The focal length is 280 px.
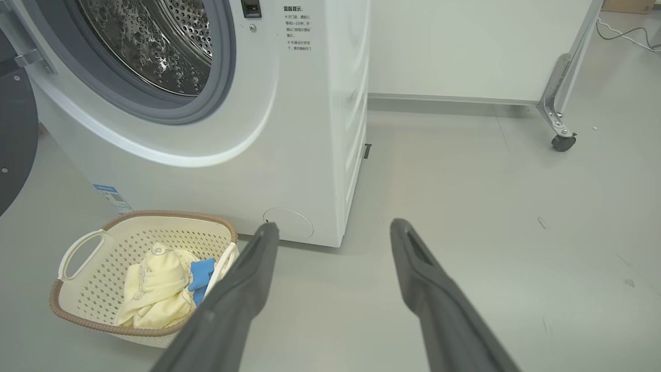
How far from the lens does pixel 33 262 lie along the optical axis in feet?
2.21

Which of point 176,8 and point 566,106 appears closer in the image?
point 176,8

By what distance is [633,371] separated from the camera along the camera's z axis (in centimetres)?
41.7

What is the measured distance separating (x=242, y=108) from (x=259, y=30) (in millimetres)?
122

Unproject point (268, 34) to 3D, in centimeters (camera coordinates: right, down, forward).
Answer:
(-7.4, -18.3, 34.8)

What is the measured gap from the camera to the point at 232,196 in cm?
56.4

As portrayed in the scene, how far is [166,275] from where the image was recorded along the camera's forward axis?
0.49 meters

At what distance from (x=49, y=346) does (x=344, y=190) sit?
64.2 centimetres

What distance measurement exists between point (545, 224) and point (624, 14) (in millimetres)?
2503

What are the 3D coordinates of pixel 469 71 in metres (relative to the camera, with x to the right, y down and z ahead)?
(0.449, -0.368, 0.912)

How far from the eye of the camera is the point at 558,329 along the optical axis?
0.48 m

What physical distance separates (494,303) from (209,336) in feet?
1.97

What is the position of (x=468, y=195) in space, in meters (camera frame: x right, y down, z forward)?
(0.360, 0.025, 0.734)

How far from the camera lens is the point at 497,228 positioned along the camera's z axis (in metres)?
0.65

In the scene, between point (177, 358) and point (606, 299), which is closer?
point (177, 358)

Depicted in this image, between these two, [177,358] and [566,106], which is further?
[566,106]

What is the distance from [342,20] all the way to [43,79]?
0.52 meters

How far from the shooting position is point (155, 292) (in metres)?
0.47

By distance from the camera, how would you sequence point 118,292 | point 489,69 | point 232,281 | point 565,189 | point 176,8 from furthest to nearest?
point 489,69 → point 565,189 → point 176,8 → point 118,292 → point 232,281

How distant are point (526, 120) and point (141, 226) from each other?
1185mm

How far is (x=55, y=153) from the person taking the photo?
1.04 m

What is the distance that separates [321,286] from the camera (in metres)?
0.57

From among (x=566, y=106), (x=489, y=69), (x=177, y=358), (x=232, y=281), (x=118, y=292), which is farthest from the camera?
(x=566, y=106)
